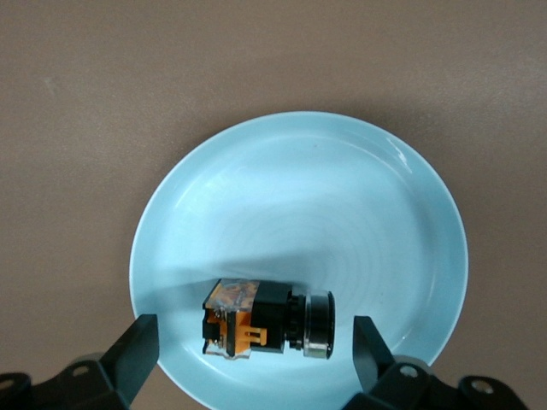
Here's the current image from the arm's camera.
the spot at column 102, row 199 camera range - 186 millimetres
the spot at column 197, row 218 camera range - 186 millimetres
the spot at column 217, row 90 camera range - 178 millimetres
the spot at column 299, row 266 camera range - 197 millimetres
the spot at column 190, row 284 camera range - 195 millimetres
